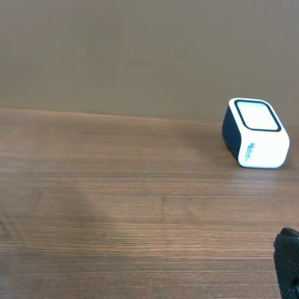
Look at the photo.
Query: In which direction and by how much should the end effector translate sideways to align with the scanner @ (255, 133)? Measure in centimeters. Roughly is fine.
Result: right 20
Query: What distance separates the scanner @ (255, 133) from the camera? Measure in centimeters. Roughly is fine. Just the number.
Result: 46
